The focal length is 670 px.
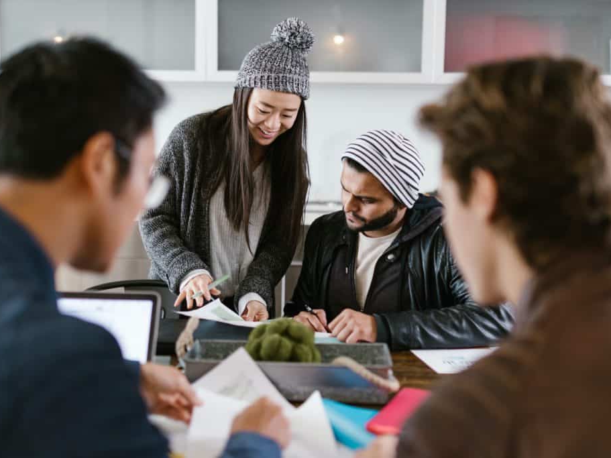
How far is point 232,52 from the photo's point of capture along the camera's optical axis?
326 centimetres

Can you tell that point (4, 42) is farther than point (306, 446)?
Yes

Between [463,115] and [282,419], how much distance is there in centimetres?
55

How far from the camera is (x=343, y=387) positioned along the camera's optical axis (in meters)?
1.25

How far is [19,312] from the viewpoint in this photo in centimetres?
69

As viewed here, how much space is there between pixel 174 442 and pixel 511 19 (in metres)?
2.88

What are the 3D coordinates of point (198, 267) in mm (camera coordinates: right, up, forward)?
(-321, -115, 2014)

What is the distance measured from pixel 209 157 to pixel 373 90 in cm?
172

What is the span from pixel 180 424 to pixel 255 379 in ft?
0.53

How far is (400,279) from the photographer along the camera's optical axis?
1.95 meters

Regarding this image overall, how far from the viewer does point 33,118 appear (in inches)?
30.1

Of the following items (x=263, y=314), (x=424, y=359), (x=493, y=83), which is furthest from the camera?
(x=263, y=314)

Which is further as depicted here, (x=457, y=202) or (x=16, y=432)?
(x=457, y=202)

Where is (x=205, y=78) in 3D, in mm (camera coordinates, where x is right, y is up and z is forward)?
(-485, 732, 3248)

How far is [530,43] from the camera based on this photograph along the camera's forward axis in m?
3.32

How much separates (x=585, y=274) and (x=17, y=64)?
2.29 ft

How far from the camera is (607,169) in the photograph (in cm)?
74

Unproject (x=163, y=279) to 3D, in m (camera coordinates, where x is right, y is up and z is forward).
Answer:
(-0.46, -0.16, 2.20)

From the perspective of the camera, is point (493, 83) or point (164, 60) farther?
point (164, 60)

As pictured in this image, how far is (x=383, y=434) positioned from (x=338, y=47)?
2483 millimetres

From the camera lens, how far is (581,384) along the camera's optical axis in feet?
2.00

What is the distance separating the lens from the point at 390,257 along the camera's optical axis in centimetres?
196

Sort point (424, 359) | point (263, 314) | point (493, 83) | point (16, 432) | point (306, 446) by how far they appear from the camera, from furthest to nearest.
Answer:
point (263, 314), point (424, 359), point (306, 446), point (493, 83), point (16, 432)
